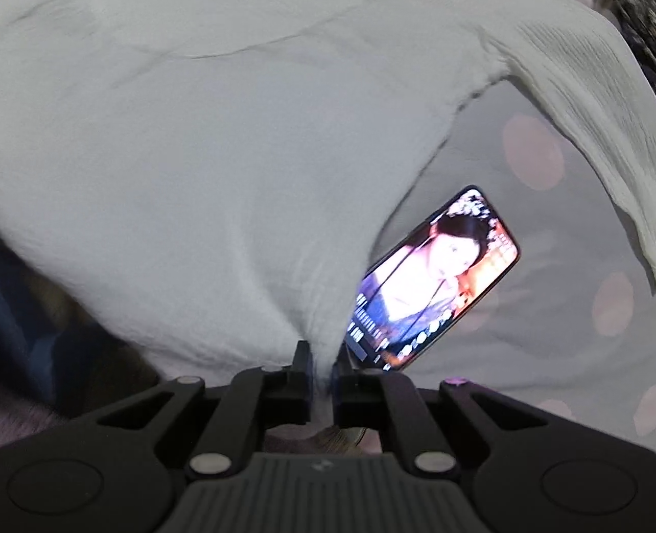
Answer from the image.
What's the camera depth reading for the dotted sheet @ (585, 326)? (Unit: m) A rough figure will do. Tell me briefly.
Somewhere near 0.29 meters.
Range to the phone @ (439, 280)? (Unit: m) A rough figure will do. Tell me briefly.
Approximately 0.27 meters.
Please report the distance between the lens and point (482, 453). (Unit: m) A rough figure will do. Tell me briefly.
0.06 meters from the camera.
